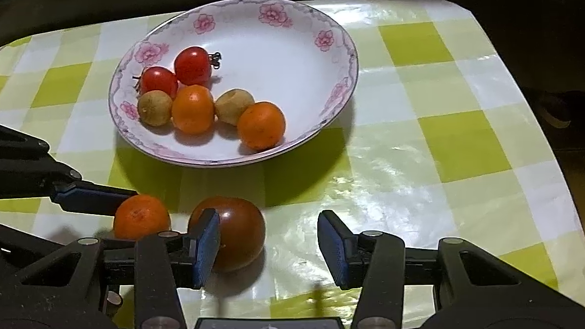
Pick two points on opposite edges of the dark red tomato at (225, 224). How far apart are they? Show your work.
Physical size ~ 4.1 cm
Edge pixels: (208, 197), (251, 263)
Size in pixels = sqrt((251 - 208)**2 + (263 - 197)**2) = 79 px
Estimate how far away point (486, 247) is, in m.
0.179
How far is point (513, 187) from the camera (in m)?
0.200
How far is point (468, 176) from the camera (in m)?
0.213
